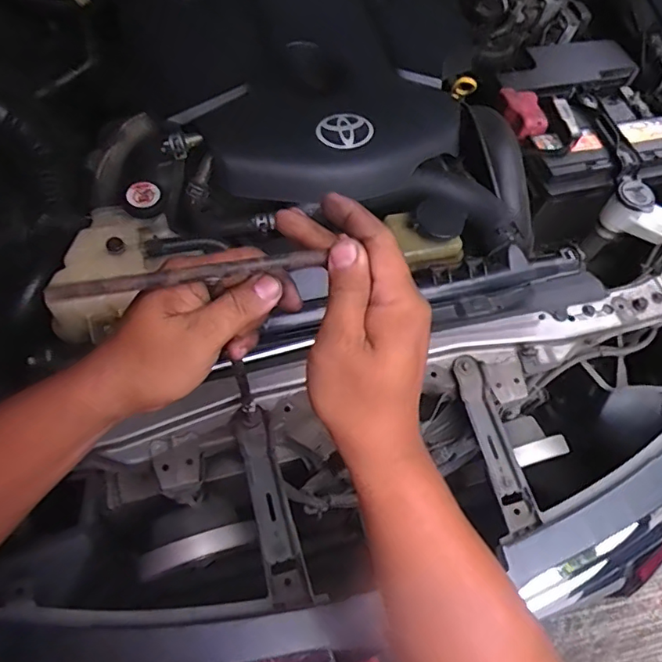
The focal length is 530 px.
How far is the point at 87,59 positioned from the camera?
1136 millimetres

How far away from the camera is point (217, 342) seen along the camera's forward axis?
321 mm

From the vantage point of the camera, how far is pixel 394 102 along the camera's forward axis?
2.375 feet

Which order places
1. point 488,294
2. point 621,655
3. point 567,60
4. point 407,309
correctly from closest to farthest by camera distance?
point 407,309, point 488,294, point 567,60, point 621,655

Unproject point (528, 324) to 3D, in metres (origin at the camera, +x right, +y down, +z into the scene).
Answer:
(0.250, -0.008, 0.675)

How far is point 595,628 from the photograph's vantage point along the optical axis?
1476 mm

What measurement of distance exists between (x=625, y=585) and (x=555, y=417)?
0.241 metres

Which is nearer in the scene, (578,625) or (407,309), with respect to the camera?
(407,309)

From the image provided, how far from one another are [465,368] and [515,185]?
0.307m

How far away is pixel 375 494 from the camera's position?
30.8 centimetres

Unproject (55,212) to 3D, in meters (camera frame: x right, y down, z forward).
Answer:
(-0.370, -0.160, 0.718)

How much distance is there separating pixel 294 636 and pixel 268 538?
0.310 ft

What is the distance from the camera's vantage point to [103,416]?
1.100ft

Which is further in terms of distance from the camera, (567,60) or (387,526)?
(567,60)

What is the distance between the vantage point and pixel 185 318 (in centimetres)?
31.6

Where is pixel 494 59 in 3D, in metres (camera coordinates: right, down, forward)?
(0.291, -0.482, 0.946)

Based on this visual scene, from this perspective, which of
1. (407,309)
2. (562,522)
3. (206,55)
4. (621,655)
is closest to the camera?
(407,309)

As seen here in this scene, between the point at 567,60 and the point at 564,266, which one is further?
the point at 567,60

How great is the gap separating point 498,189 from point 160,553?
2.121 ft

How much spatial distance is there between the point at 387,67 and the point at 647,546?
0.730 m

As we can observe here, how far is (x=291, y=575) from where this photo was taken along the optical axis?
0.547 m

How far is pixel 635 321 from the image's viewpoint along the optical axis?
694 millimetres

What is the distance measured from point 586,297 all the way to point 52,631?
0.701m
